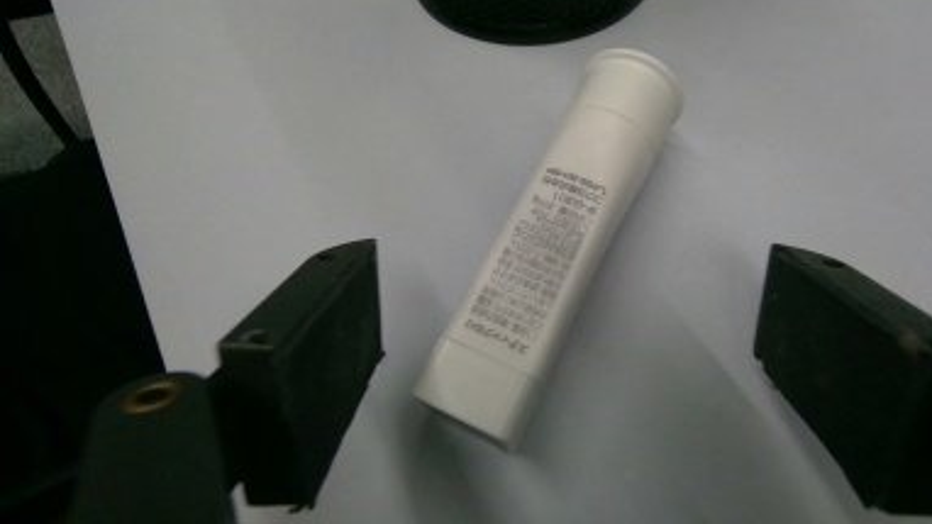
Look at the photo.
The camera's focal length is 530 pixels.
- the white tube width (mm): 19
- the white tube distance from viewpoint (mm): 94
